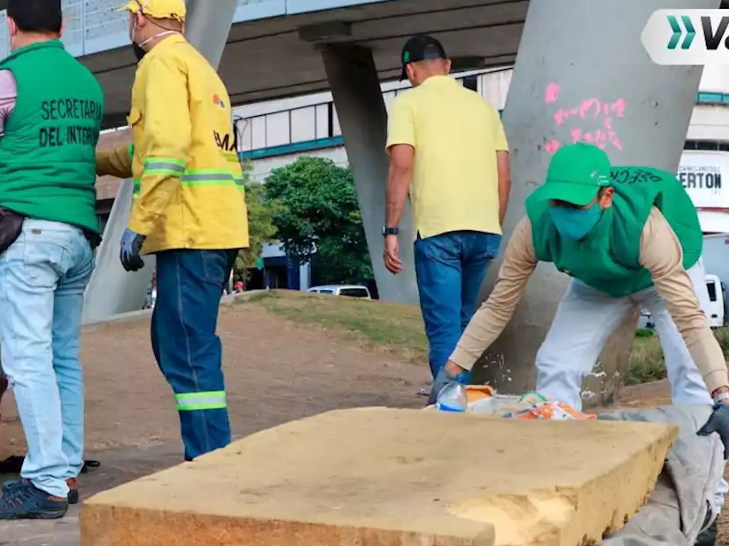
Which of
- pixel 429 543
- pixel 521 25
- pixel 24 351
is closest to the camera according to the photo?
pixel 429 543

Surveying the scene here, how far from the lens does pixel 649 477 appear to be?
3.38m

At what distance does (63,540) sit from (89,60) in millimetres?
20158

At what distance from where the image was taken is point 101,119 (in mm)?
4633

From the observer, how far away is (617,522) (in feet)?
10.2

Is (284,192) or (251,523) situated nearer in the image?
(251,523)

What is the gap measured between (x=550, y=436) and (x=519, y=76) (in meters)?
3.35

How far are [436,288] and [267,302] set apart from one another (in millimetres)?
7862

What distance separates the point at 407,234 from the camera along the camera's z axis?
67.7 ft

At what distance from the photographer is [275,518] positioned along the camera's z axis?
2429 millimetres

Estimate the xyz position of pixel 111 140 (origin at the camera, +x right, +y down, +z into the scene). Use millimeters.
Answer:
(-9463, -4964, 43139)

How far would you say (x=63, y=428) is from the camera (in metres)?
4.49

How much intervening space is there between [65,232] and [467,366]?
160 cm

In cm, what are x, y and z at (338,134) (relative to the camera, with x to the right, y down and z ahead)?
(-101, -543, 4527)

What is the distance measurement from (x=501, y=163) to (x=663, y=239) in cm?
189

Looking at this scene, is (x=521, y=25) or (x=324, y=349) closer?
(x=324, y=349)

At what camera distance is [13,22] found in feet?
14.7

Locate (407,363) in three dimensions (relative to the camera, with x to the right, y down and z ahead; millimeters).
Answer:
(409, 869, 11066)

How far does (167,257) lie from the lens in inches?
175

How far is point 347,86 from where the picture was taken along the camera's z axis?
2207 centimetres

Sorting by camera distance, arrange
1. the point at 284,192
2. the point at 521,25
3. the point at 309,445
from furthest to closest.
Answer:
the point at 284,192 → the point at 521,25 → the point at 309,445

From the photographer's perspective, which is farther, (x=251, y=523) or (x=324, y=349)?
(x=324, y=349)

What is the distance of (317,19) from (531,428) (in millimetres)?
17198
